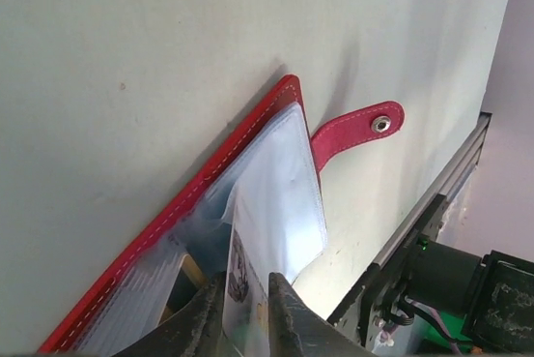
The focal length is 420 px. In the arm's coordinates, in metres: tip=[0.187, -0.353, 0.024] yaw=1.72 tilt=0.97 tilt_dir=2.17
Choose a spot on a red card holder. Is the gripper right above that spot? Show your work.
Red card holder: at (363, 127)
Going straight down, the gripper lands at: (246, 280)
Gap right in the picture ≈ 0.100 m
Gap up in the picture ≈ 0.033 m
Picture right, in the arm's axes = (cos(yaw), sin(yaw)) = (cos(1.72), sin(1.72)) = (-0.149, 0.989)
Picture up, in the arm's axes = (-sin(yaw), cos(yaw)) = (-0.989, -0.149)
Move = gap right × picture right + gap up × picture up = 0.100 × (-0.149, 0.989) + 0.033 × (-0.989, -0.149) = (-0.048, 0.094) m
New position = tip + move = (0.187, -0.353) + (-0.048, 0.094) = (0.139, -0.259) m
Length of the move = √((-0.048)² + 0.094²) = 0.106 m
Lined up (within 0.02 m)? 0.106 ≥ 0.02, so no
